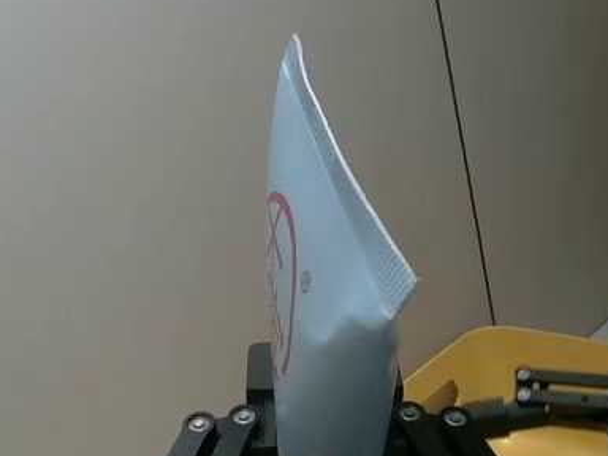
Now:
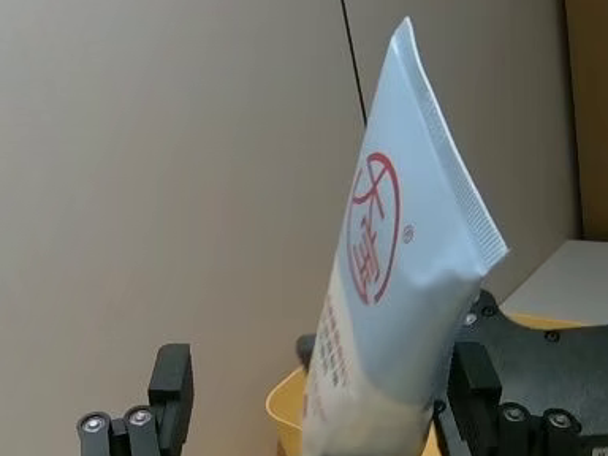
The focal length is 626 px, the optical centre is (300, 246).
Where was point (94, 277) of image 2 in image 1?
[208, 297]
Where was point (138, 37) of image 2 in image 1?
[253, 74]
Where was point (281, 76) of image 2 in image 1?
[382, 107]
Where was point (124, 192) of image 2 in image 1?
[237, 218]
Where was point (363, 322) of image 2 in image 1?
moved
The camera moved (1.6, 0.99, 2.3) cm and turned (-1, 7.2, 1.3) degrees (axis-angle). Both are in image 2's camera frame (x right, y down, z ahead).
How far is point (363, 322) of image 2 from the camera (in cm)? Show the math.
Match in image 1: it moved, so can't triangulate
Estimated depth ≈ 15.3 cm
